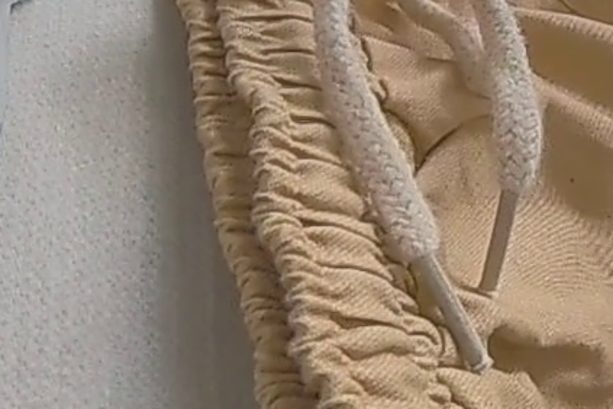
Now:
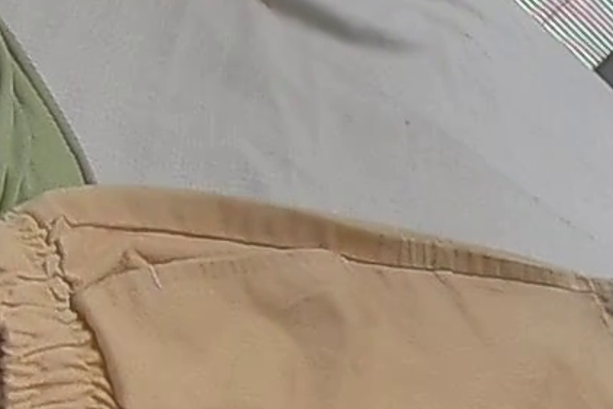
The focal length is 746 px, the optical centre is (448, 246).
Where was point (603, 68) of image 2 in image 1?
out of view
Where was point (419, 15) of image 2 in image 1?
out of view
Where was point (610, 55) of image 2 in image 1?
out of view
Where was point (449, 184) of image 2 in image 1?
out of view
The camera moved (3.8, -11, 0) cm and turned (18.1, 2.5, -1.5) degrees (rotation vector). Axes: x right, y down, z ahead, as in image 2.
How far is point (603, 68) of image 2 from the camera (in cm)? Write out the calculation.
Same point in image 1: out of view, so can't triangulate
Depth ≈ 142.7 cm
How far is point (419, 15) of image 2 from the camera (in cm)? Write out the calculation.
Same point in image 1: out of view, so can't triangulate
Depth ≈ 68.9 cm
